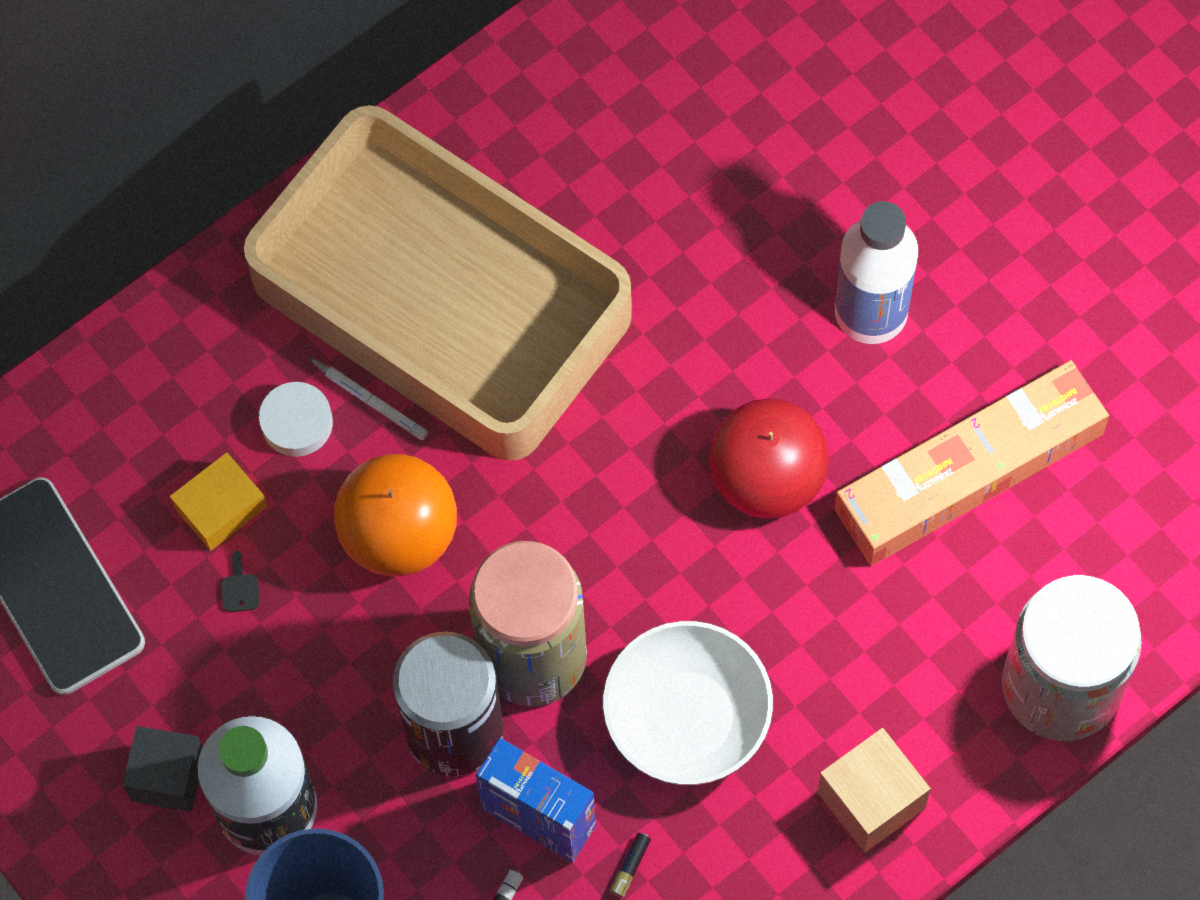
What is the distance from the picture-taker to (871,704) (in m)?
2.382

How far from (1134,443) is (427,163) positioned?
533 millimetres

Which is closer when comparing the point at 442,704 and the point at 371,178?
the point at 442,704

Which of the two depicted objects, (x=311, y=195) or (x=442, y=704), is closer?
(x=442, y=704)

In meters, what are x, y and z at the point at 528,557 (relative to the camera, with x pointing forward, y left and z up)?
(2.270, 0.046, -0.069)

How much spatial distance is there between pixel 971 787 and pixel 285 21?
734 mm

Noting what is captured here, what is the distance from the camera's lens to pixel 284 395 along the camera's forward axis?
8.043 feet

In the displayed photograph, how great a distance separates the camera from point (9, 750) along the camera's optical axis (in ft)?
7.817

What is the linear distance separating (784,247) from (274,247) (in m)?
0.361

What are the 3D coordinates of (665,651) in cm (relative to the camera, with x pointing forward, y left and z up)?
(238.2, -4.4, -13.6)

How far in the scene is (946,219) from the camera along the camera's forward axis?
250.6 centimetres

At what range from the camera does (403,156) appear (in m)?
2.518

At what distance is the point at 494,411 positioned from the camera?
8.064 ft

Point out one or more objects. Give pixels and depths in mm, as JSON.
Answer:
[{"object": "key", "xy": [240, 588], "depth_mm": 2416}, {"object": "cap", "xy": [296, 419], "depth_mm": 2445}]

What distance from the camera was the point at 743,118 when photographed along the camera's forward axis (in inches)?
99.85

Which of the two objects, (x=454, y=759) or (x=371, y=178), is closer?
(x=454, y=759)

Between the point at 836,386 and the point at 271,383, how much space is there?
39.5 centimetres

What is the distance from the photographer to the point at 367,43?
265.2 centimetres
